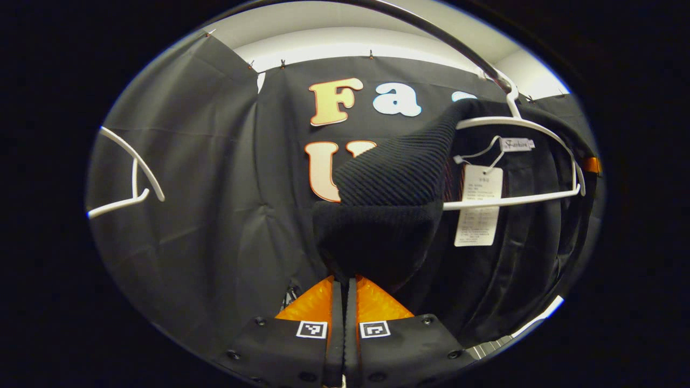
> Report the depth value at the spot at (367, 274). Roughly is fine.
About 119 mm
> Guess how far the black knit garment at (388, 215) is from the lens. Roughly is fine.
About 90 mm
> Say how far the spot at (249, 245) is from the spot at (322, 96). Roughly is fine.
About 981 mm
